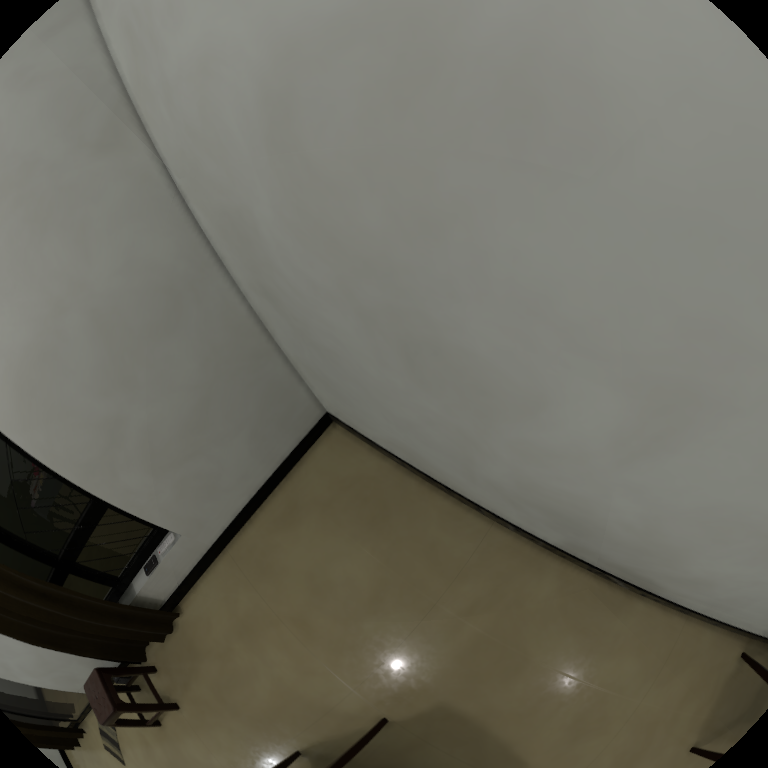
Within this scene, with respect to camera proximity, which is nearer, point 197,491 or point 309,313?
point 309,313

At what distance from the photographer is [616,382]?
0.32 meters

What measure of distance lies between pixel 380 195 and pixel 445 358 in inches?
12.46

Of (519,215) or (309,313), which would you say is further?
(309,313)

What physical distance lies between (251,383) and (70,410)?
32.52 inches

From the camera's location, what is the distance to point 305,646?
104.2 cm

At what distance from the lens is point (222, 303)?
1.05 meters

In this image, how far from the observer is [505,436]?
2.066 ft

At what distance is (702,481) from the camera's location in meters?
0.28

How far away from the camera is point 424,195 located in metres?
0.31

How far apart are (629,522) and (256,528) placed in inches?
68.48

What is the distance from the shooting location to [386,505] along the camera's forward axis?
142.8 centimetres

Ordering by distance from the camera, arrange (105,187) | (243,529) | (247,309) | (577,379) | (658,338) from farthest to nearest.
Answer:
(243,529)
(247,309)
(105,187)
(577,379)
(658,338)

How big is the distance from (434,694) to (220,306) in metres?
1.86

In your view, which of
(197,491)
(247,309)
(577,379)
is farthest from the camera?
(197,491)

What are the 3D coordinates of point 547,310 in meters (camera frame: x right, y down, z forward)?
(0.201, -0.090, 0.328)

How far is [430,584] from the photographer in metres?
1.13

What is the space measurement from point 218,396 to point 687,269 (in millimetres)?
1441

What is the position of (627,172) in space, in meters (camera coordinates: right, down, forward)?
(0.203, -0.176, 0.149)

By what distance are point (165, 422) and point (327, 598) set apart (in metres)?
1.09

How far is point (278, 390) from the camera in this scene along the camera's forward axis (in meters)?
1.44

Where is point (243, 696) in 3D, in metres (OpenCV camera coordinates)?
(-0.746, 1.660, 0.859)

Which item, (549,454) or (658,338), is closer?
(658,338)
